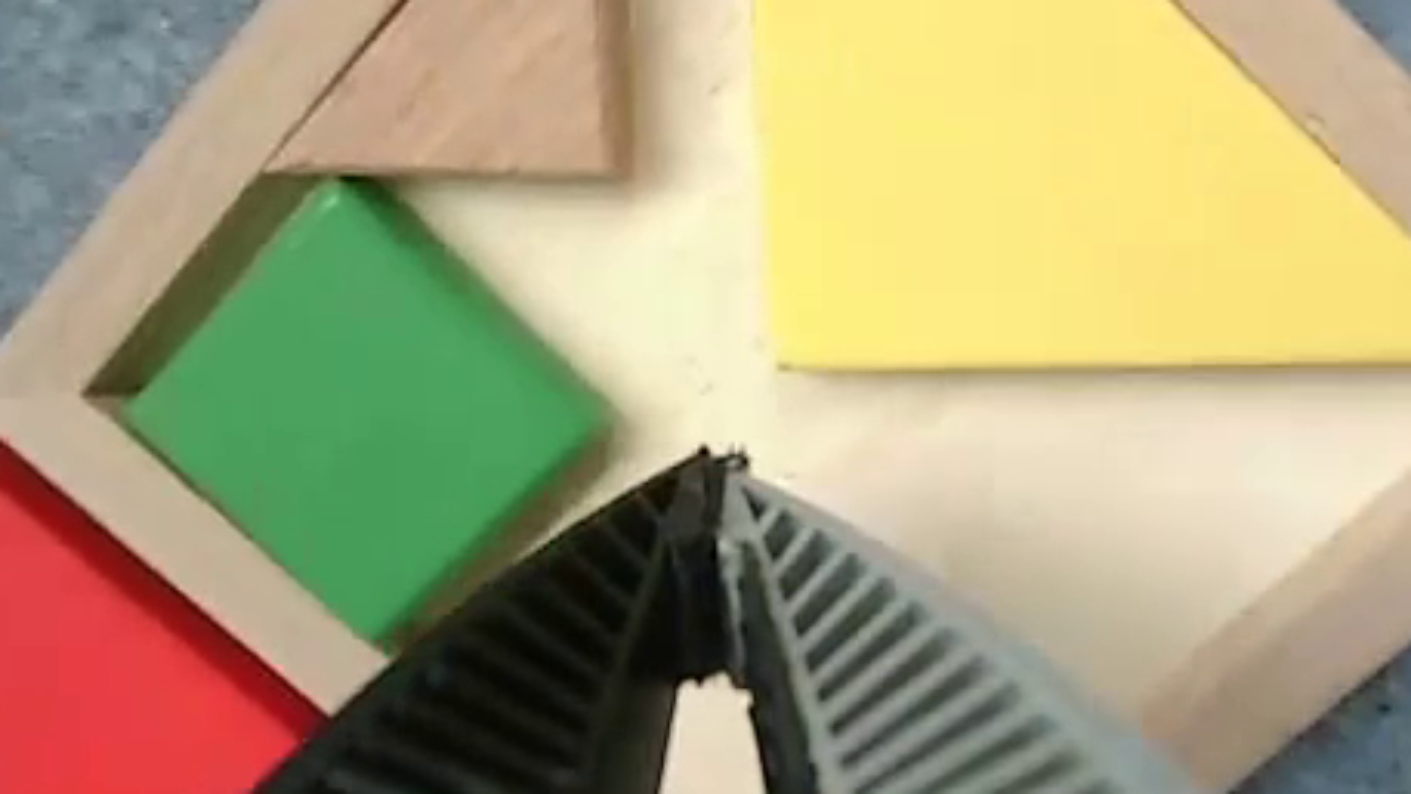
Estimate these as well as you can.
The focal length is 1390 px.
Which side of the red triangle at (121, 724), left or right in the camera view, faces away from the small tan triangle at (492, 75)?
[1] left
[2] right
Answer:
1
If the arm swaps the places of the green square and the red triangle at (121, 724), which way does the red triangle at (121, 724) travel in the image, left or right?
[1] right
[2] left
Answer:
1
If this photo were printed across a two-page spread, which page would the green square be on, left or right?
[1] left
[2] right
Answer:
1
